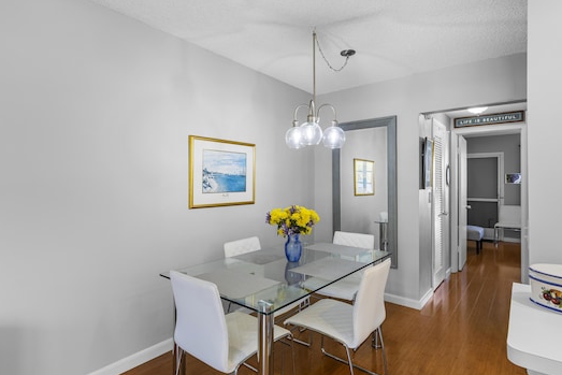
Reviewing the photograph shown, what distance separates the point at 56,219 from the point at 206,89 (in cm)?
163

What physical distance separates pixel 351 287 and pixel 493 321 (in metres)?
1.62

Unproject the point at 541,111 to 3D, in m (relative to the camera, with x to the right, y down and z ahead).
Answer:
(1.27, -0.37, 1.47)

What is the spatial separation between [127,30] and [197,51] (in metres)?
0.61

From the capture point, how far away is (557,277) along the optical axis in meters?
1.08

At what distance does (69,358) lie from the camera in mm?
2015

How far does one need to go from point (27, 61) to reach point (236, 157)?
1.71m

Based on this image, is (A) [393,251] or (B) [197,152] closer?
(B) [197,152]

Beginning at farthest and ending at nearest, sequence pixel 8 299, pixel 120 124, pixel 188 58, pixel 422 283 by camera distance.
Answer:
pixel 422 283, pixel 188 58, pixel 120 124, pixel 8 299

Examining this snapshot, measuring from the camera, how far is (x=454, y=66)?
320cm

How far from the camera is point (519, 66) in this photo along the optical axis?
2.87m

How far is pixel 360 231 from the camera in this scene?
3.84 metres

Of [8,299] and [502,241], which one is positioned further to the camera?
[502,241]

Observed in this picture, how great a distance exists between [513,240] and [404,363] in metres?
6.83

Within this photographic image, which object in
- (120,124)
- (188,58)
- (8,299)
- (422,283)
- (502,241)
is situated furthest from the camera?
(502,241)

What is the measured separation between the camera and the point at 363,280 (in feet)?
5.79

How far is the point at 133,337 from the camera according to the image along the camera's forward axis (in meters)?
2.35

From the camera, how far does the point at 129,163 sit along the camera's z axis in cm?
236

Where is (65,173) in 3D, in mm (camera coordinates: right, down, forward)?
(-1402, -87, 2042)

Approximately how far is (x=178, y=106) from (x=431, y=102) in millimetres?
2611

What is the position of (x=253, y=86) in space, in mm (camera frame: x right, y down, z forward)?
(-298, -1095, 3403)

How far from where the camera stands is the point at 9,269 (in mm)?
1817

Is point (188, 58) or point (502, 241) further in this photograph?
point (502, 241)
